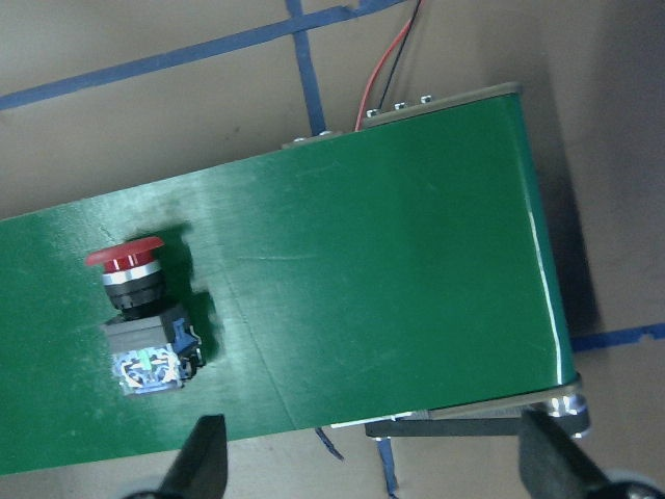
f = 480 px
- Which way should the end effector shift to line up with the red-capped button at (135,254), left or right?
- Left
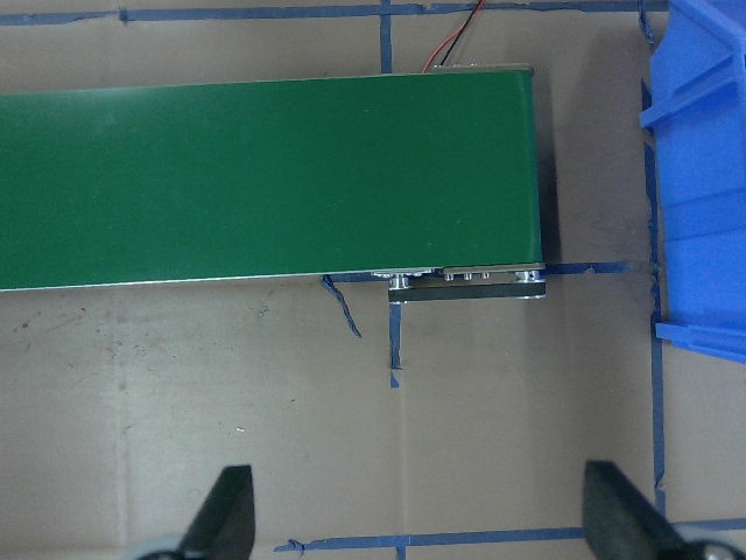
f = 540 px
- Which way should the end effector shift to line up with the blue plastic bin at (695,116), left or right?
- Right
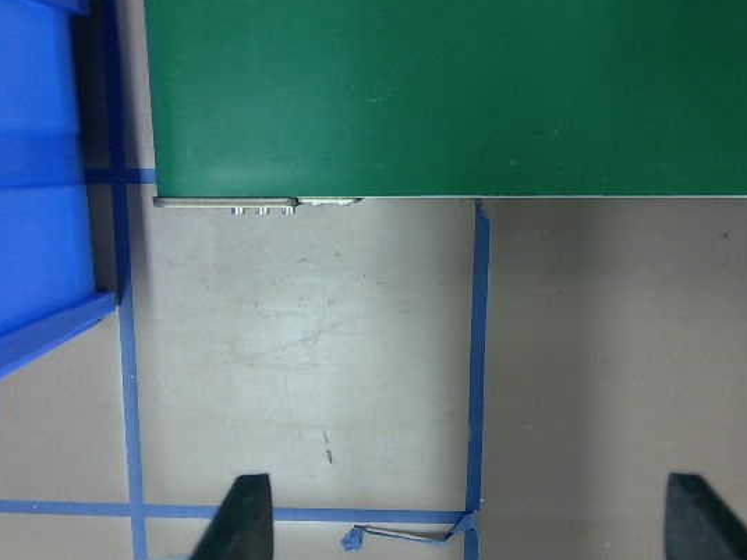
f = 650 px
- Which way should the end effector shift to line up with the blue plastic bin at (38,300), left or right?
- Left
